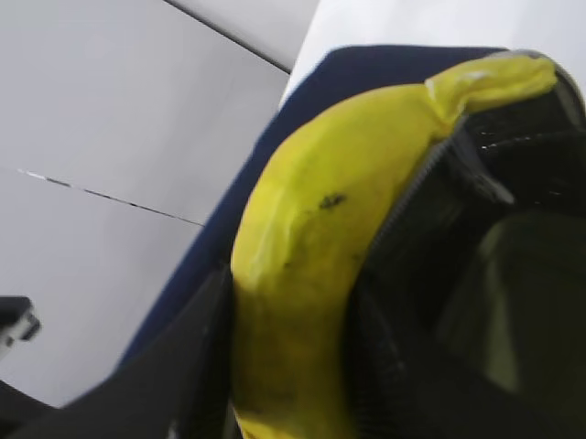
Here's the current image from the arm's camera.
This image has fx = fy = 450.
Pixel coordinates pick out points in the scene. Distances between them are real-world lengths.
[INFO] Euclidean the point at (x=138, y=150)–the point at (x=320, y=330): 94.4 cm.
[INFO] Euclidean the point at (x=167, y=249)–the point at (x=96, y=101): 36.3 cm.
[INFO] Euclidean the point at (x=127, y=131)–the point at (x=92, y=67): 13.8 cm.
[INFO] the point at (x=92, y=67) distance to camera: 88.4 cm.
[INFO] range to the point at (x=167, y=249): 106.4 cm.
